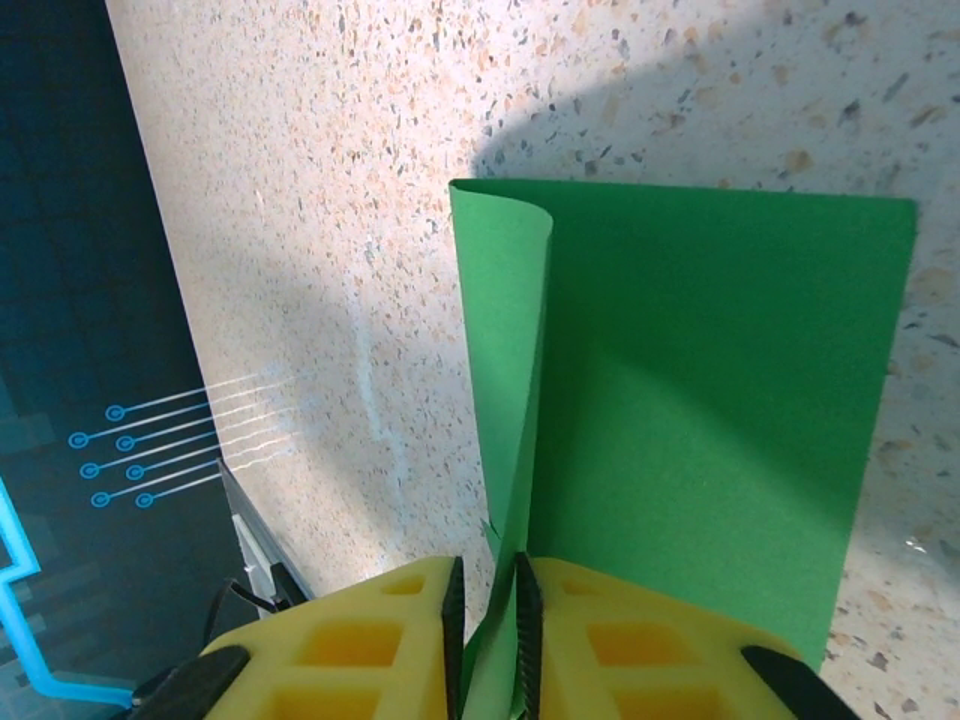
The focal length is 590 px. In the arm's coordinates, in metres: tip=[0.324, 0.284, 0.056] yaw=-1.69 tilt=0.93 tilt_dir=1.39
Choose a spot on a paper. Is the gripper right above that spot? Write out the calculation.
Paper: pixel (705, 407)
Going straight down, the gripper lands at: (669, 484)
Offset right in the image ≈ 0.006 m
Offset up in the image ≈ 0.020 m
Image right, in the arm's axes = (cos(yaw), sin(yaw)) = (cos(-1.69), sin(-1.69)) = (-0.119, -0.993)
Image up, in the arm's axes = (-sin(yaw), cos(yaw)) = (0.993, -0.119)
Move = offset right × image right + offset up × image up = 0.006 × (-0.119, -0.993) + 0.020 × (0.993, -0.119) = (0.019, -0.008) m
Goal = tip + move = (0.324, 0.284) + (0.019, -0.008) = (0.343, 0.276) m
Distance to move = √(0.019² + (-0.008)²) = 0.021 m
Lined up (within 0.02 m)? 0.021 ≥ 0.02, so no
